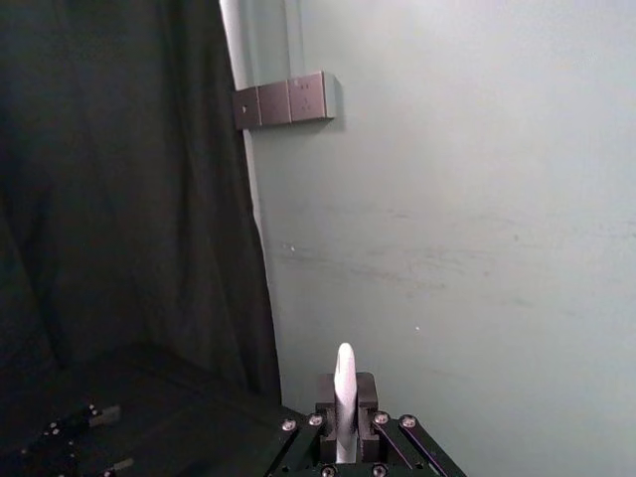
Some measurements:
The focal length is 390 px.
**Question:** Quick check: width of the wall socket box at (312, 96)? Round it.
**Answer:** 8 cm.

